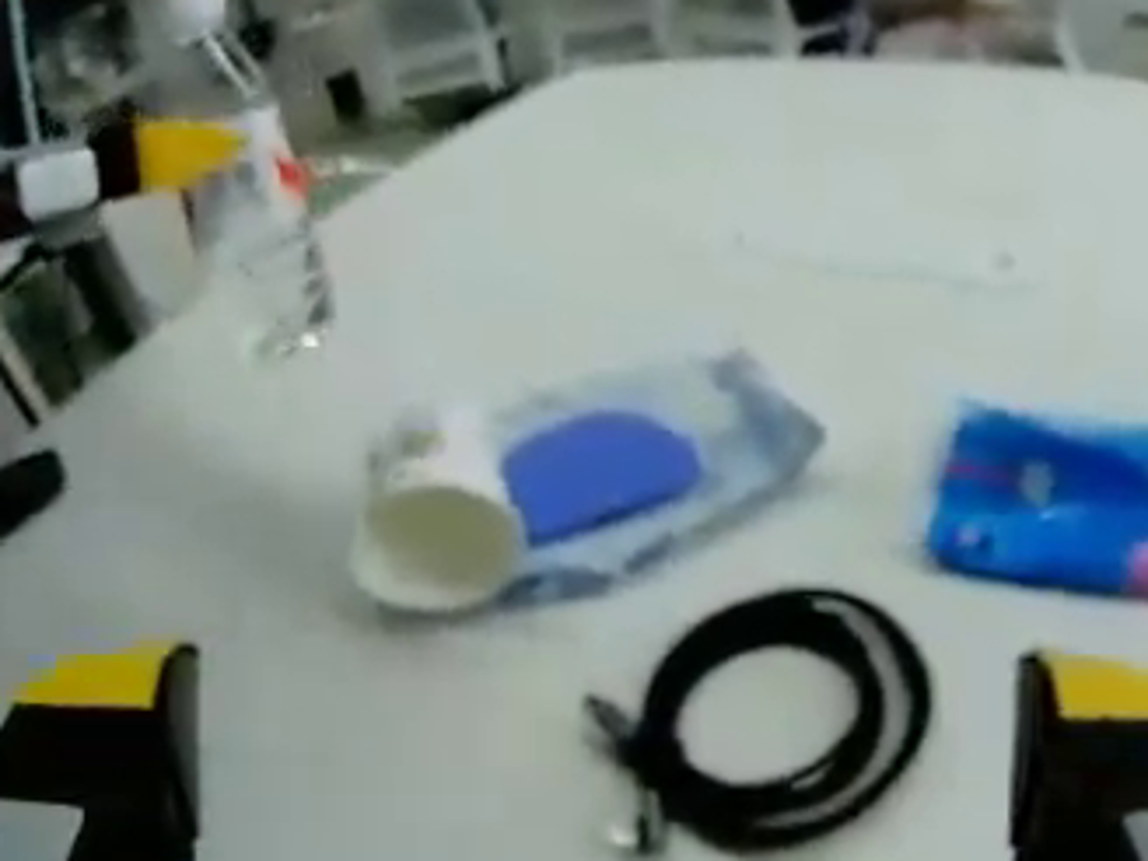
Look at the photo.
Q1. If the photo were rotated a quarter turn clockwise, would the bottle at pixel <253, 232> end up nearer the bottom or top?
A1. top

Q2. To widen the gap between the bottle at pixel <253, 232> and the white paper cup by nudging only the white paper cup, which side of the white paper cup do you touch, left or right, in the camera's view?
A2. left

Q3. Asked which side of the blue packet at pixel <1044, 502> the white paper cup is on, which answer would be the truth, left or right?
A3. left

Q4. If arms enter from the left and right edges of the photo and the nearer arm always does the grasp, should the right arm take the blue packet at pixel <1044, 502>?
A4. yes

